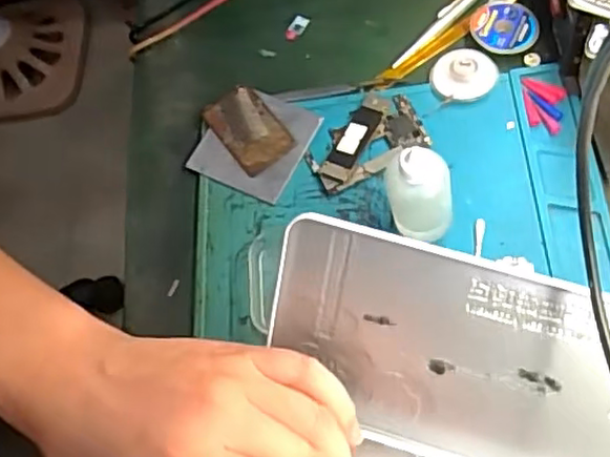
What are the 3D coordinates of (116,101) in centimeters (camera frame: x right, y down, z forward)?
(-37.2, -26.1, 143.9)

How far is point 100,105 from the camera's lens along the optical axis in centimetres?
144.7

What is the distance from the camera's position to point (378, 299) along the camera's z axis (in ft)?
1.050

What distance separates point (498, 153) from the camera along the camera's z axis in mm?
405

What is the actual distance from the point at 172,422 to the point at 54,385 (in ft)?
0.203

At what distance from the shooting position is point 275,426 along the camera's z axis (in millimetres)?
292

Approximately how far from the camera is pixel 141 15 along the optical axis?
51.7 centimetres

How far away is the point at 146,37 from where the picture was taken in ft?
1.663

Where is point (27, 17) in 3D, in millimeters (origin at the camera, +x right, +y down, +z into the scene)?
(-581, -457, 1547)

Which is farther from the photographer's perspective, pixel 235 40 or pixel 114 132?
pixel 114 132

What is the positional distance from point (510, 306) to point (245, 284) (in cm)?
17.1

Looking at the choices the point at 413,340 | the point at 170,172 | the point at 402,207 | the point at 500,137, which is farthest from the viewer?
the point at 170,172

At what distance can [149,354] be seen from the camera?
323 millimetres

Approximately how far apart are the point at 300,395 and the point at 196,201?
0.178 meters

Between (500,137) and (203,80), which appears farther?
(203,80)

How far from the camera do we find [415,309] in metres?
0.316

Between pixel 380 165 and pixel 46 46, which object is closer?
pixel 380 165

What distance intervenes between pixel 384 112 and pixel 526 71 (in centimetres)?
9.8

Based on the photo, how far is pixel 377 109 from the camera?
1.411 feet

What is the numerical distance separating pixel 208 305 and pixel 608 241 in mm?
240

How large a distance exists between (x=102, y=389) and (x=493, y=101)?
0.901 ft

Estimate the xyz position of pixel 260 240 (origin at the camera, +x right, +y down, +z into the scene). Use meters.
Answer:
(-0.024, 0.006, 0.416)

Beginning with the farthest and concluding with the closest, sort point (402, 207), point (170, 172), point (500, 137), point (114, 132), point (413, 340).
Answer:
point (114, 132)
point (170, 172)
point (500, 137)
point (402, 207)
point (413, 340)
